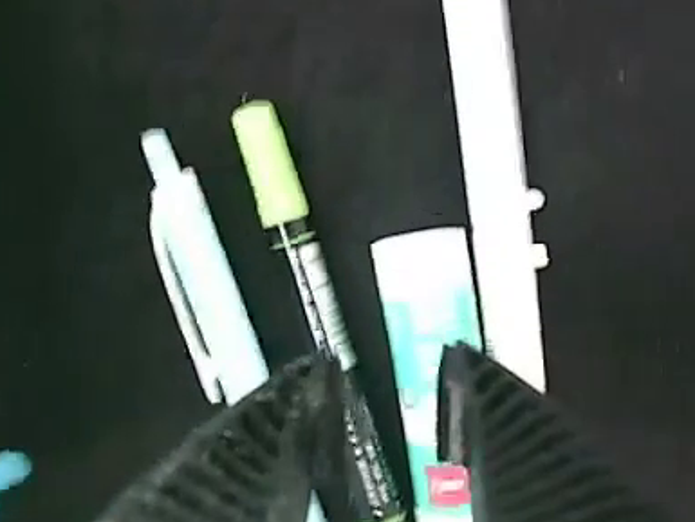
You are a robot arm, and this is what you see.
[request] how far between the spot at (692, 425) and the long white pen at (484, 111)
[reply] ~3.5 inches
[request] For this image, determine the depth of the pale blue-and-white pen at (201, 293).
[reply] ~6.8 inches
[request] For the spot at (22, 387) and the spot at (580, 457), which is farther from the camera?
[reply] the spot at (22, 387)
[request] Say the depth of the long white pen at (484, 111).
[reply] ~6.9 inches
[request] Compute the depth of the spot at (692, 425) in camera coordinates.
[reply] ~7.4 inches
